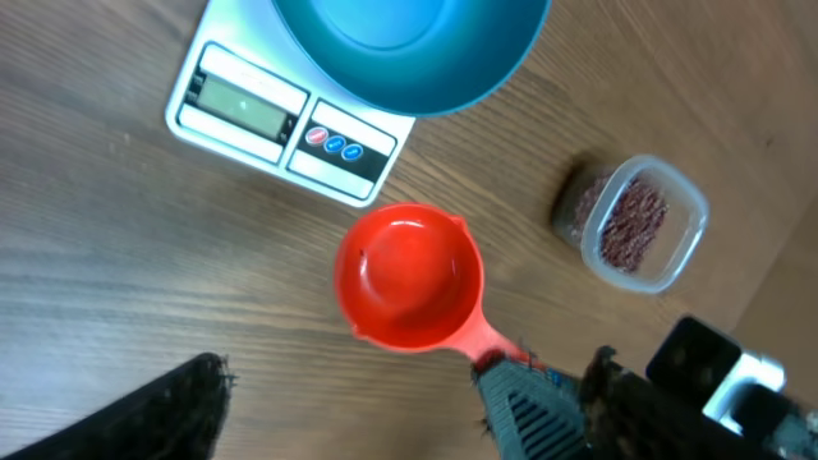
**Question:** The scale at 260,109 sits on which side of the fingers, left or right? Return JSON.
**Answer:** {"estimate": "left"}

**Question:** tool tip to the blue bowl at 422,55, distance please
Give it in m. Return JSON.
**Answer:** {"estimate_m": 0.239}

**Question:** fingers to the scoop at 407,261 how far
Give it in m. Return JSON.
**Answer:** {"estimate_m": 0.090}

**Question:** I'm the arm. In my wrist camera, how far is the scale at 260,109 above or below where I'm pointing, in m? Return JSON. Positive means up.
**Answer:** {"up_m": 0.025}

